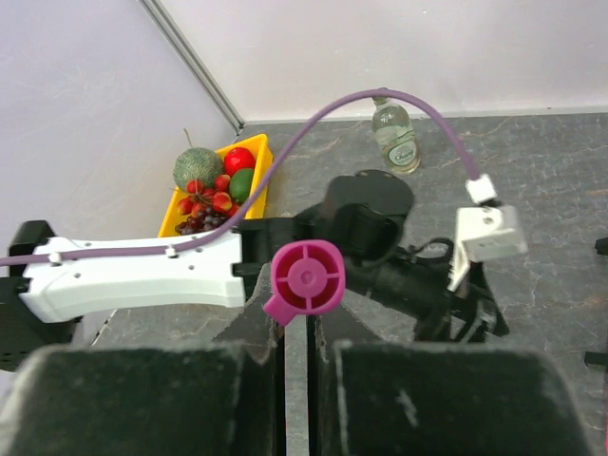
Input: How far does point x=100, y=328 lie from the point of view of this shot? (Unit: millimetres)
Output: ~865 millimeters
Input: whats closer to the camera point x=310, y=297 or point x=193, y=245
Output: point x=310, y=297
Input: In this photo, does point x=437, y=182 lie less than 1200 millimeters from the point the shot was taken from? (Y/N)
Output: Y
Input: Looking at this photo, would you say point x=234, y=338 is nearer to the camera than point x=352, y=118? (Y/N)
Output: Y
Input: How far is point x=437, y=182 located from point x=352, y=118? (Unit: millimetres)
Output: ~303 millimeters
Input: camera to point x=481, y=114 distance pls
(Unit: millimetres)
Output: ~693 millimeters
